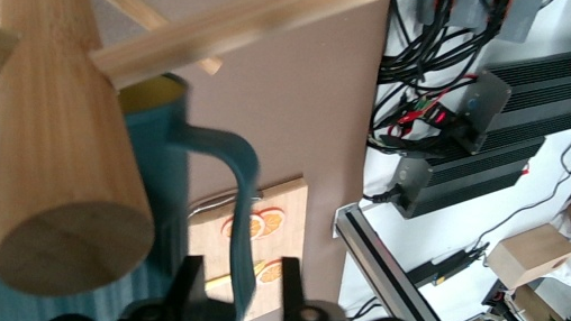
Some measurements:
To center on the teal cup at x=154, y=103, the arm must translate left.
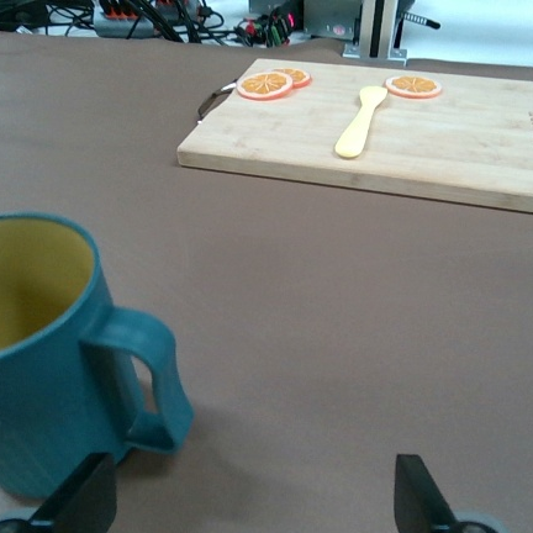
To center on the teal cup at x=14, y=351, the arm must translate left.
